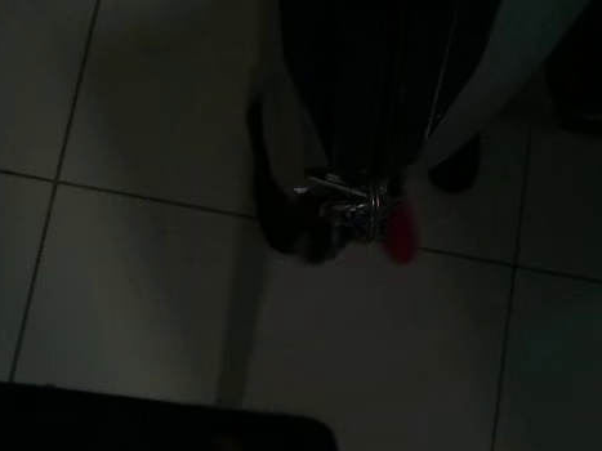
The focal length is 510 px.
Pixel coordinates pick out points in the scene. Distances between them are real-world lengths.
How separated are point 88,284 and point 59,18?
0.31 m

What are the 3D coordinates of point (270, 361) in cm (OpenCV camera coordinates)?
(-3.7, 16.7, 62.1)

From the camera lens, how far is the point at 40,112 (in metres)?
0.59

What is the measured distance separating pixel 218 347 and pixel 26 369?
8.32 inches

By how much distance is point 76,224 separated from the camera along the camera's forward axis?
1.926 ft

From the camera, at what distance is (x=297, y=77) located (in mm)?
81

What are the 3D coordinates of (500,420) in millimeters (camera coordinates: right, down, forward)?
(267, 261, 655)

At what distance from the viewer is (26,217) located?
22.75 inches

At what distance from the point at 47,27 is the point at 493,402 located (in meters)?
0.72

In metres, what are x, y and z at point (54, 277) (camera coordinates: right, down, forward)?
(-0.276, 0.059, 0.581)

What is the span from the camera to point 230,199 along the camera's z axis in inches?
23.67

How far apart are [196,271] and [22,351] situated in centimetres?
20.8

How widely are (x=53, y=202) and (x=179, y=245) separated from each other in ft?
0.48

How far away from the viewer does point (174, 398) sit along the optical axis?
591mm

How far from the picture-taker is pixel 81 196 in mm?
590

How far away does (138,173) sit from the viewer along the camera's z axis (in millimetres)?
593

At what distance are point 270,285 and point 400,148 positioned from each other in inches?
21.46

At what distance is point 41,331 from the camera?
57.7cm
